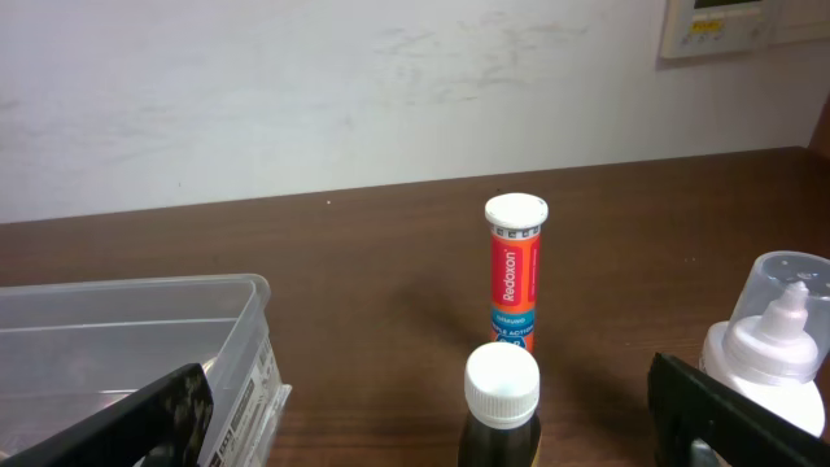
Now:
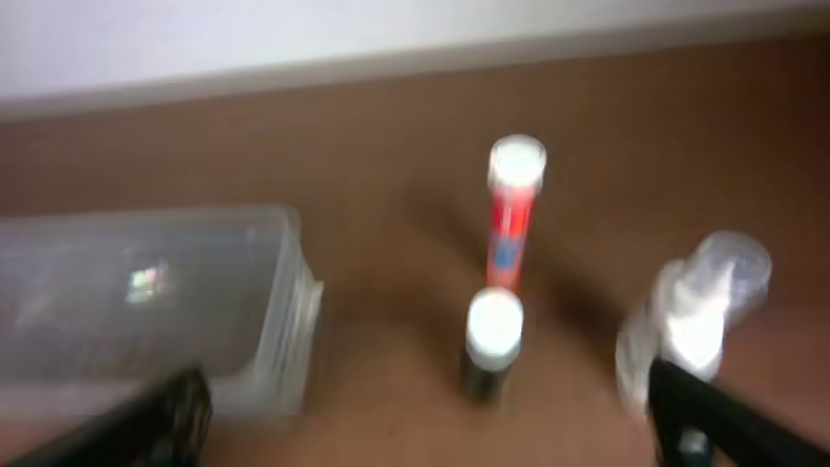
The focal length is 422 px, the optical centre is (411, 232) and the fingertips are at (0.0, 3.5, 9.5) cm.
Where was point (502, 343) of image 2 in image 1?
[515, 387]
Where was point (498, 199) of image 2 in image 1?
[498, 244]
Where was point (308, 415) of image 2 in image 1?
out of view
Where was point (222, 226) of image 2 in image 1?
[184, 293]
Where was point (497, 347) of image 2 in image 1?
[508, 392]
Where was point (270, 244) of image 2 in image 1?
[232, 312]
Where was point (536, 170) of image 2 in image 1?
[538, 216]
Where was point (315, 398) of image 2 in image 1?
out of view
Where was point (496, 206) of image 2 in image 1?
[496, 253]
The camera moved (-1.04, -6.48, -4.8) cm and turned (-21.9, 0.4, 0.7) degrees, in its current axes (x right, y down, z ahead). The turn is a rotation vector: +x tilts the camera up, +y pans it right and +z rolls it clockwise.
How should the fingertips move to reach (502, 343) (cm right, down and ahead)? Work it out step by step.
Match in image 1: (515, 387)
Lens distortion: small
With the camera's turn undone = (515, 387) rotated by (21.9, -0.4, -0.7) degrees = (506, 218)
Disparity in y = 218 − 343 = -125 px
Pixels from centre = 218 − 232 = -14 px
Depth = (focal length × move down − pixels from centre × move ahead) ÷ disparity = (422 × (-6.48) − (-14) × (-4.8)) ÷ (-125) = (-2734.56 − 67.2) ÷ (-125) = -2801.76 ÷ (-125) = 22.4 cm
Right of the camera = (x − centre x) × depth ÷ focal length = (502 − 411) × 22.4 ÷ 422 = 4.8 cm
Down from the camera = (y − centre y) × depth ÷ focal length = (343 − 232) × 22.4 ÷ 422 = 5.9 cm
From the fingertips = (right, down, depth) − fingertips = (4.8, 5.9, 22.4) − (0.0, 3.5, 9.5) = (4.8, 2.4, 12.9) cm
Between the fingers? no
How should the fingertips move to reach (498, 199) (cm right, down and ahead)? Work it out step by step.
Match in image 1: (498, 244)
Lens distortion: small
With the camera's turn undone = (498, 244) rotated by (21.9, -0.4, -0.7) degrees = (500, 75)
Disparity in y = 75 − 199 = -124 px
Pixels from centre = 75 − 232 = -157 px
Depth = (focal length × move down − pixels from centre × move ahead) ÷ disparity = (422 × (-6.48) − (-157) × (-4.8)) ÷ (-124) = (-2734.56 − 753.6) ÷ (-124) = -3488.16 ÷ (-124) = 28.1 cm
Right of the camera = (x − centre x) × depth ÷ focal length = (498 − 411) × 28.1 ÷ 422 = 5.8 cm
Down from the camera = (y − centre y) × depth ÷ focal length = (199 − 232) × 28.1 ÷ 422 = -2.2 cm
From the fingertips = (right, down, depth) − fingertips = (5.8, -2.2, 28.1) − (0.0, 3.5, 9.5) = (5.8, -5.7, 18.6) cm
Between the fingers? no
